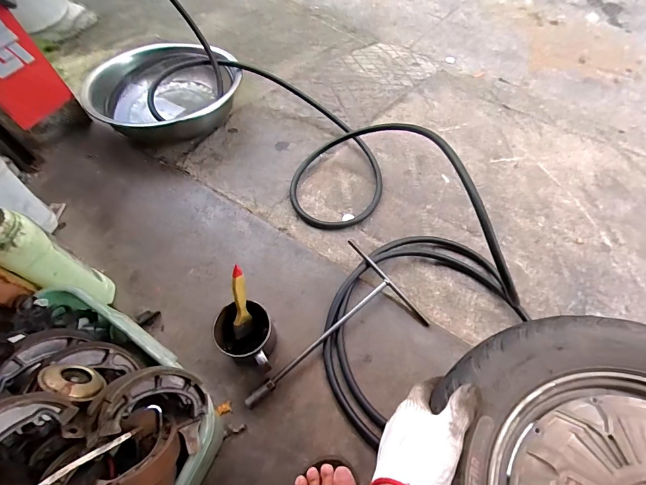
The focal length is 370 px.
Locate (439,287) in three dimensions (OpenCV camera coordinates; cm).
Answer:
(21.0, 8.2, 67.3)

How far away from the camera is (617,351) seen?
38.0 cm

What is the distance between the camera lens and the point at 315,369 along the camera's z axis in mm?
595

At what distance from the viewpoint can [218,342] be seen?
1.869ft

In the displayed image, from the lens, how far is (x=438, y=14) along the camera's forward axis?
1506mm

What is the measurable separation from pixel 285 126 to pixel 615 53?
1289 millimetres

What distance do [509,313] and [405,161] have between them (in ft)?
1.343

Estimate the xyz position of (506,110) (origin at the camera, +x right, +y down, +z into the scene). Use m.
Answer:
(0.546, -0.393, 1.107)

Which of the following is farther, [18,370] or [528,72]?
[528,72]

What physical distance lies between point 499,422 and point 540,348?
0.090 meters

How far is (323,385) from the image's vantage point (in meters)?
0.582

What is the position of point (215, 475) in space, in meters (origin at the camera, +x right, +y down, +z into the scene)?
(-0.154, 0.332, 0.530)

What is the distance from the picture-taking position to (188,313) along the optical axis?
2.118 ft

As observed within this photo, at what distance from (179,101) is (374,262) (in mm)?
676

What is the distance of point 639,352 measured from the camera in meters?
0.377

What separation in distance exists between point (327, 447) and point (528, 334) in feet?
1.068

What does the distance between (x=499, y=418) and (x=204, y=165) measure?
2.433 feet

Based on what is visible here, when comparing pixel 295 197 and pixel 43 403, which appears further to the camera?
pixel 295 197

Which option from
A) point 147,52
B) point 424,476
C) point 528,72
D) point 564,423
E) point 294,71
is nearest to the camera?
point 424,476

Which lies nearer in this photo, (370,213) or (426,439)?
(426,439)

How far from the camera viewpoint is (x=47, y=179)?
834mm

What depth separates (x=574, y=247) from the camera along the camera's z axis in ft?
2.404

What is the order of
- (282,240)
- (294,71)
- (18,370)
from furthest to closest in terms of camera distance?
(294,71) → (282,240) → (18,370)
